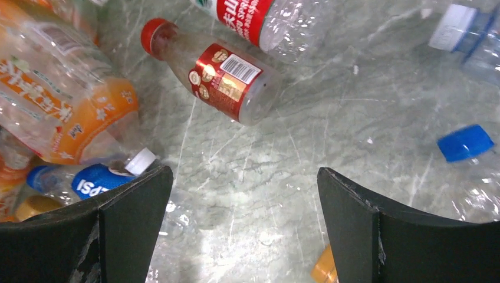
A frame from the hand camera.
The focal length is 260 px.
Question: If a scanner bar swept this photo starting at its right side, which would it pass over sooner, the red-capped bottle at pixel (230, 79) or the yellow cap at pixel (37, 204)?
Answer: the red-capped bottle

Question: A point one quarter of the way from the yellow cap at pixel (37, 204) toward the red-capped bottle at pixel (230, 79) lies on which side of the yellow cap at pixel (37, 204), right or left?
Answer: right

